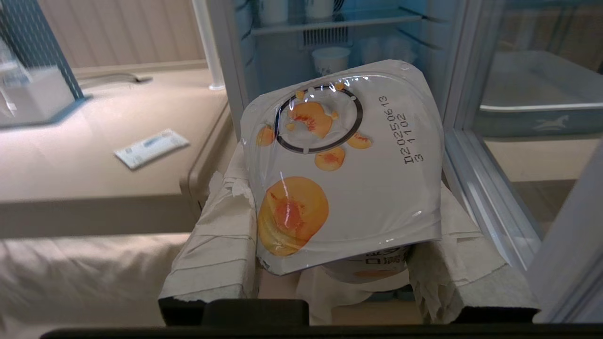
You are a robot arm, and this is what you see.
The picture puts the surface at (500, 192) at a depth of 34.8 cm.
The surface at (298, 28) sits 51.1 cm from the camera.
The estimated depth of the surface at (142, 113) from the camera is 77.8 cm.
In camera coordinates, the surface at (340, 304) has a depth of 82.1 cm.
Looking at the surface at (78, 90) and the surface at (582, 110), what sits nearer the lens is the surface at (582, 110).
